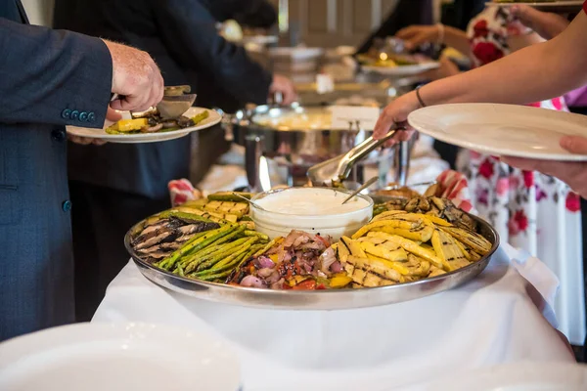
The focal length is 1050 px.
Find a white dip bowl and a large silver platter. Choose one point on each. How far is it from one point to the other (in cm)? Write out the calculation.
White dip bowl: at (310, 211), depth: about 170.7 cm
Large silver platter: at (315, 294), depth: about 143.4 cm
Gap across the image: about 10.9 cm
Depth gap = 170.7 - 143.4 = 27.3 cm
Total distance = sqrt(gap across the image^2 + depth gap^2) = sqrt(10.9^2 + 27.3^2) = 29.4 cm
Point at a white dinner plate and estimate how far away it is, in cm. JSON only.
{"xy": [148, 137], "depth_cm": 179.6}
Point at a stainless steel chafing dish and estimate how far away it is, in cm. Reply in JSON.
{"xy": [299, 141], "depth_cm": 222.7}
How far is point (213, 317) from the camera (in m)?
1.543
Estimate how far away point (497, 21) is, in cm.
263.8
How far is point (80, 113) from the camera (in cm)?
168.1
